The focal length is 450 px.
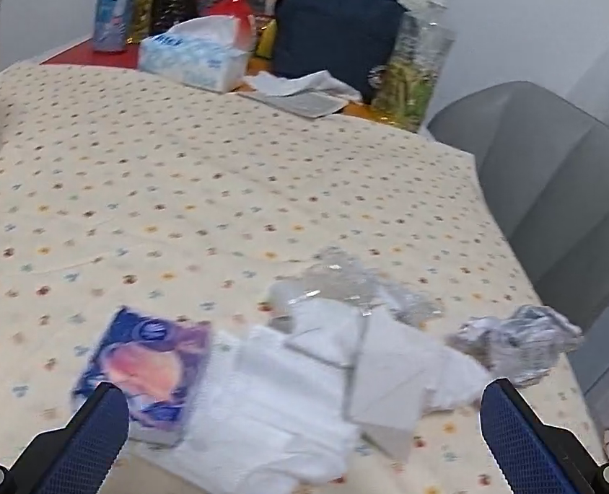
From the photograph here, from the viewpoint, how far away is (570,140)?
27.23 inches

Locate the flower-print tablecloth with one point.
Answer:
[13,247]

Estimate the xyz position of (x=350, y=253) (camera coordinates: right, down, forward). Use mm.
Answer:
(37, 5, 354)

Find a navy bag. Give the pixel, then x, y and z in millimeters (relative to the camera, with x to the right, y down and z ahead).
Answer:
(339,23), at (57, -362, 652)

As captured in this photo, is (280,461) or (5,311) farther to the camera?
(5,311)

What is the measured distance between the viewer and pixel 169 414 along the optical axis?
0.596 feet

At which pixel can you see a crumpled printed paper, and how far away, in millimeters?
(511,341), 247 millimeters

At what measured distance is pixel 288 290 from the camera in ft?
0.84

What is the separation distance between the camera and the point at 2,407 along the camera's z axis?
6.66 inches

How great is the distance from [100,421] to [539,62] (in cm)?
126.1

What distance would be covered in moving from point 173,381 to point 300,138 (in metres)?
0.38

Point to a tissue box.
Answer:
(195, 56)

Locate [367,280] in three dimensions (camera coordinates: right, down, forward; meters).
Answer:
(0.036, 0.019, 0.253)

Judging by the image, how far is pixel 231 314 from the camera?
267 millimetres

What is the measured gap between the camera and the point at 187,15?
2.604 feet

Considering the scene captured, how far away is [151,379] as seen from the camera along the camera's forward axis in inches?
7.64

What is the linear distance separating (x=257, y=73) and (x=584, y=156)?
0.59 meters

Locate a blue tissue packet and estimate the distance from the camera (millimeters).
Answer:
[151, 363], 201 millimeters

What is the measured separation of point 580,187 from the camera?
650mm

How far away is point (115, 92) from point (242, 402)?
1.473ft

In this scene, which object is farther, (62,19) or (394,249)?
(62,19)

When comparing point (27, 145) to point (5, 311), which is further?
point (27, 145)
